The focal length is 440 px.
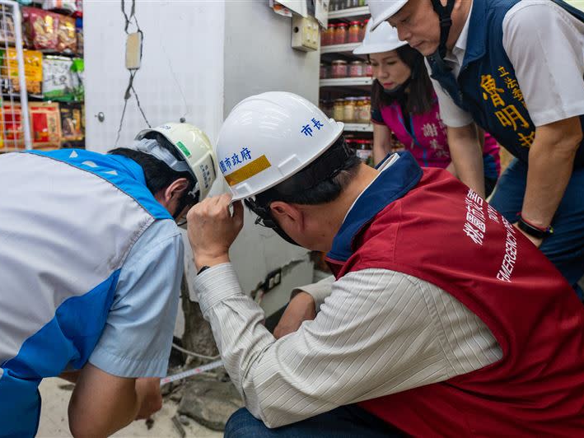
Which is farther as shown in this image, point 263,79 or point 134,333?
point 263,79

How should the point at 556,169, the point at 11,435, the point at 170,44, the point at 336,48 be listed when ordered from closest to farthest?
the point at 11,435 → the point at 556,169 → the point at 170,44 → the point at 336,48

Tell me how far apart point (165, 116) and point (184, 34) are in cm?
38

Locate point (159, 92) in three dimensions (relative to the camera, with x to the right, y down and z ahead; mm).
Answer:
(-646, -616, 2127)

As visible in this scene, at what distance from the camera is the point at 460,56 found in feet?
5.11

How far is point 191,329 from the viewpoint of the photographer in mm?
2274

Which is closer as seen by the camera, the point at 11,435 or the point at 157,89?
the point at 11,435

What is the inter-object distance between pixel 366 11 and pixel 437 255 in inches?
88.8

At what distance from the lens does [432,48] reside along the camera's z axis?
1.58 metres

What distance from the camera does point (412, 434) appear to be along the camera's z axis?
0.96 m

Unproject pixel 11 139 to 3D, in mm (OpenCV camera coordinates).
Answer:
(-1938, -550, 2990)

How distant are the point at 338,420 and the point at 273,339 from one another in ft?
0.93

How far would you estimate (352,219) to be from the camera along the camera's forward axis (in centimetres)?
98

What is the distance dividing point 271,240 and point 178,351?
0.78m

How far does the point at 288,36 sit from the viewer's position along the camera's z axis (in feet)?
7.61

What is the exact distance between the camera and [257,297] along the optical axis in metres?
2.34

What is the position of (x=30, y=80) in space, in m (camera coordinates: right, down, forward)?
(-2.01, -1.06, 3.31)

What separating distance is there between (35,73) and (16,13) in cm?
71

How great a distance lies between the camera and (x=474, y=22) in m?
1.48

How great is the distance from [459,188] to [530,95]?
0.58m

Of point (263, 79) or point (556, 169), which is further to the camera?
point (263, 79)

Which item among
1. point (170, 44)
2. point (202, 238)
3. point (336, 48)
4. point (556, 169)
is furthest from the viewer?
point (336, 48)

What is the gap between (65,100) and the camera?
11.8 ft
